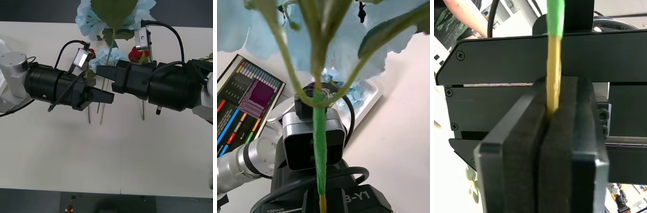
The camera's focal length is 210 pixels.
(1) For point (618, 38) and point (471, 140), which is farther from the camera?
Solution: point (471, 140)
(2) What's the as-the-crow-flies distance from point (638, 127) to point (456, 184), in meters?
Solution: 0.509
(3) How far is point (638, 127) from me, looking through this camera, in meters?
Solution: 0.092
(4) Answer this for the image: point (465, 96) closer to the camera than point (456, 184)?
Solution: yes
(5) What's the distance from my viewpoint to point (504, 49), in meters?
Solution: 0.093
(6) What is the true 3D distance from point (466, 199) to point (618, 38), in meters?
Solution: 0.521
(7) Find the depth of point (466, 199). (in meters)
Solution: 0.490
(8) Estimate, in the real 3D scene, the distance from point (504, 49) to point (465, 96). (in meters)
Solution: 0.031
